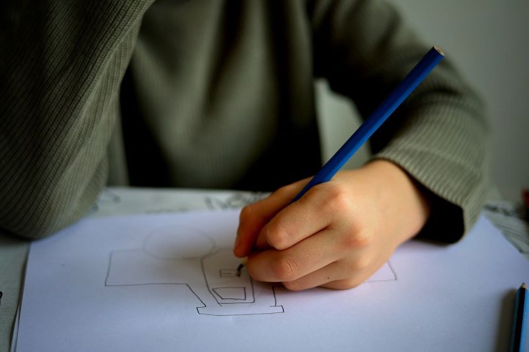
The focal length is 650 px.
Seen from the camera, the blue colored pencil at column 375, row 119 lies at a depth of 35.7 cm.
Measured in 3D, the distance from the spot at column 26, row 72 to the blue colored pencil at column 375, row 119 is 21.8 cm.
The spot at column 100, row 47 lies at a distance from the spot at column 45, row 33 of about 3.8 cm.
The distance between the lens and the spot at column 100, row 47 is 39.9 cm.
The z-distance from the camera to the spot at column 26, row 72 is 40.6 cm.
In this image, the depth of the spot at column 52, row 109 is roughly 39.9 cm.
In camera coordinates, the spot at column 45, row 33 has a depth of 40.6 cm.
